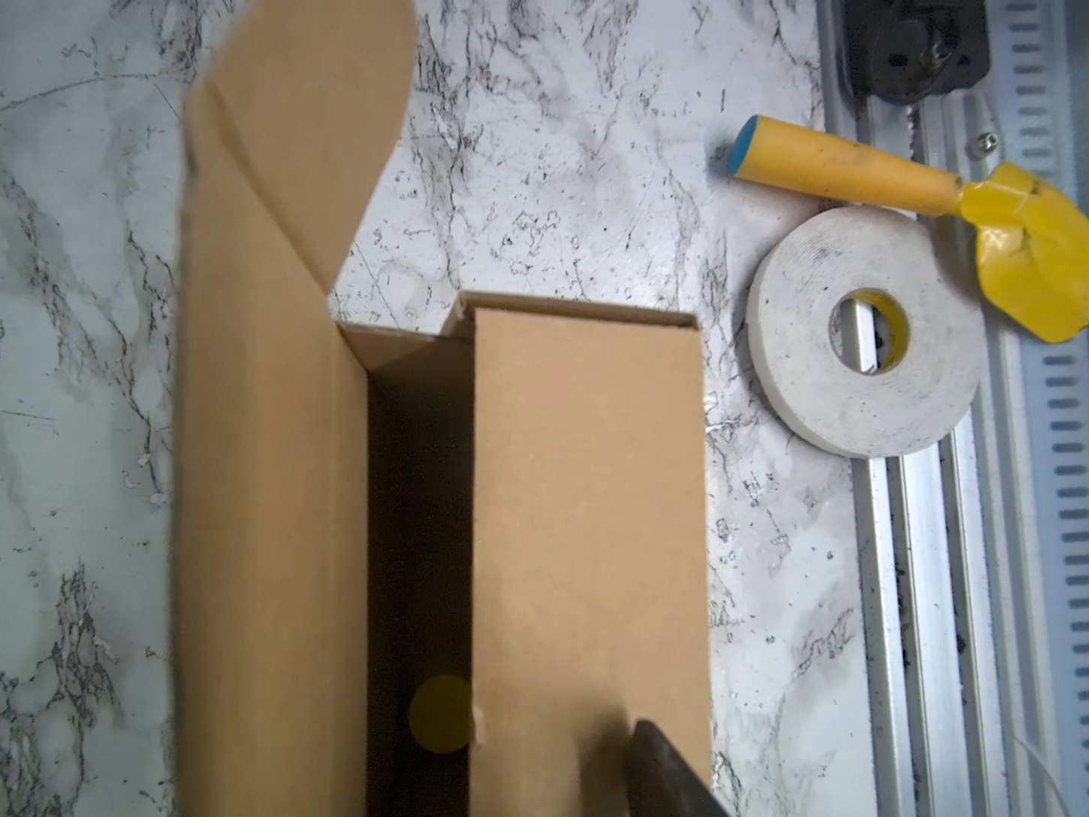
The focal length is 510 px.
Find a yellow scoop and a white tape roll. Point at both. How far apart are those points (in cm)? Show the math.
Yellow scoop: at (1040, 246), depth ≈ 24.1 cm
White tape roll: at (859, 252), depth ≈ 25.4 cm
Gap across the image ≈ 7.6 cm
Depth gap = 25.4 − 24.1 = 1.3 cm
Total distance = √(gap across the image² + depth gap²) = √(7.6² + 1.3²) = 7.7 cm
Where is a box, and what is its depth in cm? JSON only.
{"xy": [478, 497], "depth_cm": 9.2}
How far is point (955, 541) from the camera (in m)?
0.263
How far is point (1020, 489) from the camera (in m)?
0.262
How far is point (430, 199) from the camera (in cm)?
25.6
